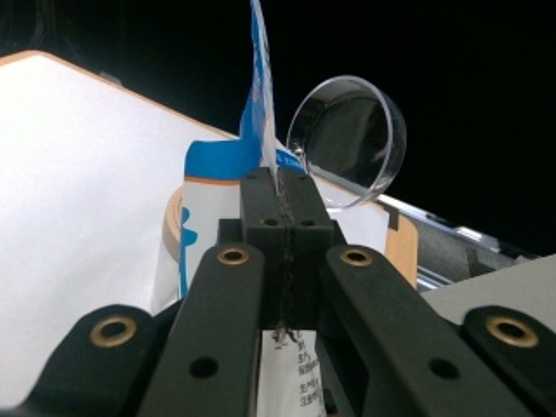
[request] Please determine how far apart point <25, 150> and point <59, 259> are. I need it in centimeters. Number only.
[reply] 14.3
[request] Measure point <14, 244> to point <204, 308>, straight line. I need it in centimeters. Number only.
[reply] 28.0
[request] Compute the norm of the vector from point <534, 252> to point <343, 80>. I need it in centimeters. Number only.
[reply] 138.1
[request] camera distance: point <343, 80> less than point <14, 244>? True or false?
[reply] true
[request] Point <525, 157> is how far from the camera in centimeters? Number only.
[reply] 112.1
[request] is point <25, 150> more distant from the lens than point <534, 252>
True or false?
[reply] false
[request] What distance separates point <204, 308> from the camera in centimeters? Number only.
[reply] 6.2
